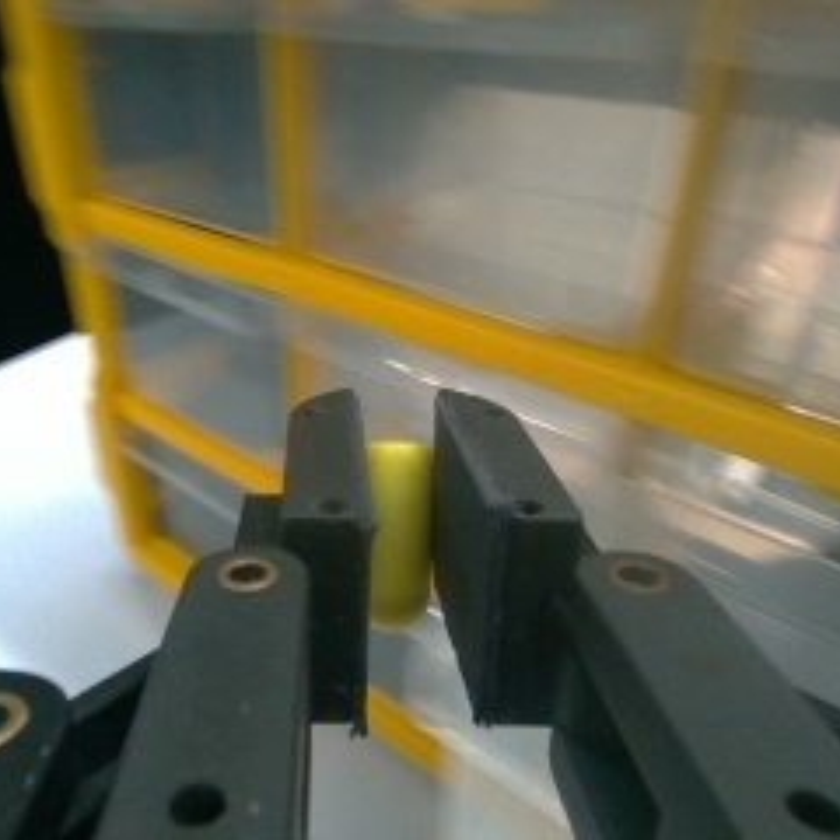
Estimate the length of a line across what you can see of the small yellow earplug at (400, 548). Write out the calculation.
Physical size ≈ 2.5 cm
Edge pixels: (400, 442), (400, 624)
Size in the image = 624 - 442 = 182 px
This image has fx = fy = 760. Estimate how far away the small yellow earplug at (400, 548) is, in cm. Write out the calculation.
Depth = focal length · physical size / size in the image = 760 · 2.5 / 182 = 10.4 cm
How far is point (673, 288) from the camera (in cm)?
17.7
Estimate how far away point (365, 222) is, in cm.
23.3
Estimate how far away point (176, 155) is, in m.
0.279
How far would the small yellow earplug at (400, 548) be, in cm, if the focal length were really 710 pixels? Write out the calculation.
Depth = focal length · physical size / size in the image = 710 · 2.5 / 182 = 9.8 cm
